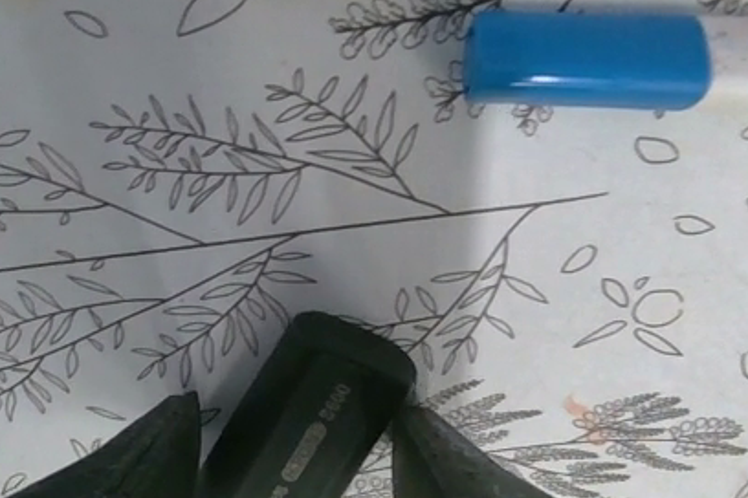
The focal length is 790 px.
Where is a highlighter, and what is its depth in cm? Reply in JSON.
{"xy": [325, 398], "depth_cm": 13.7}
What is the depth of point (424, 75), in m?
0.114
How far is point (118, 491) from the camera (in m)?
0.097
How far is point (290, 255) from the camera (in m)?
0.132
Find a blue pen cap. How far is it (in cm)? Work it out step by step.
Pixel: (545, 59)
Opposite edges: (464, 56), (710, 63)
Apparent size = √((710 − 464)² + (63 − 56)²) = 246 px
Real size ≈ 3.1 cm
Depth = focal length × real size / apparent size = 790 × 3.1 / 246 = 10.0 cm
